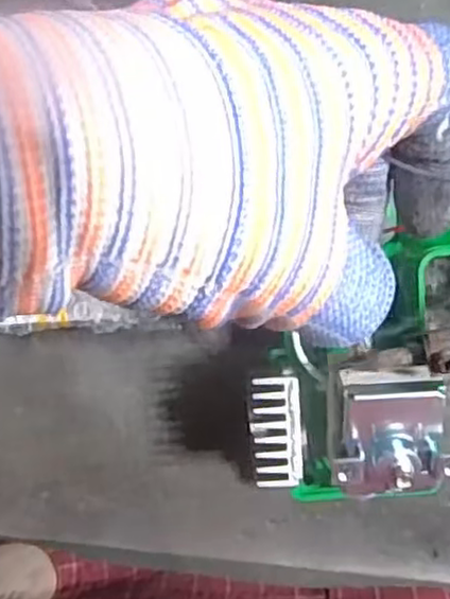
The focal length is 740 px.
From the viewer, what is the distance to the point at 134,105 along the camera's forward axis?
107 millimetres

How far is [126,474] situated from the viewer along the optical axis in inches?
9.97

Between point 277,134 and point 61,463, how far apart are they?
0.167m

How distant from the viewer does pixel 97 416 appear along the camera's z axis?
0.825ft

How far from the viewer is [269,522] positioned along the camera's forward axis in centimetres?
25.8

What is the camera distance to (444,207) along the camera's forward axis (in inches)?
7.37

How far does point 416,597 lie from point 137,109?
0.286 metres

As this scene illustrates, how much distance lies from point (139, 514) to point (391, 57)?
0.176 metres

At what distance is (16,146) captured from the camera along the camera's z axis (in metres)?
0.099

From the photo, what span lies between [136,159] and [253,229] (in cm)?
2.5

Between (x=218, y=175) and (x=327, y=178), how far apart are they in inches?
1.03

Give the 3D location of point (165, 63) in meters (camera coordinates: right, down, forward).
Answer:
(-0.009, -0.037, 0.113)

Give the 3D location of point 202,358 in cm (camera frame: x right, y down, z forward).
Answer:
(-0.8, 2.0, 25.2)

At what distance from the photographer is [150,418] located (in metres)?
0.253

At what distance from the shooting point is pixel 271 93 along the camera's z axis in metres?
0.122

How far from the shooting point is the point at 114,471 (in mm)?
253

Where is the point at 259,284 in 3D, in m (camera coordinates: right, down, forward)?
(0.006, -0.003, 0.128)
